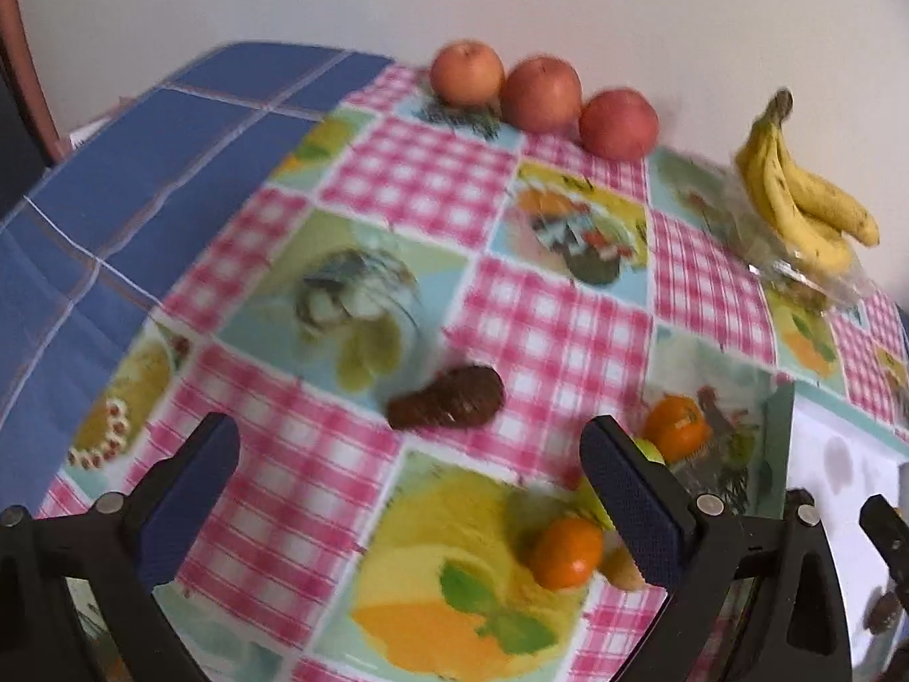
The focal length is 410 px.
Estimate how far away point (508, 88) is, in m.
0.327
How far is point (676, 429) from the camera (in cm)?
16.7
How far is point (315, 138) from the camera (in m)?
0.320
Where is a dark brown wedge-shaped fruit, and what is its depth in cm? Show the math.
Location: (464, 396)
Opposite edges: (394, 398), (504, 395)
Apparent span = √((504 − 394)² + (398 − 395)²) = 110 px
Physical span ≈ 5.1 cm
Distance from the camera = focal length × physical span ÷ apparent span = 410 × 5.1 ÷ 110 = 19.0 cm
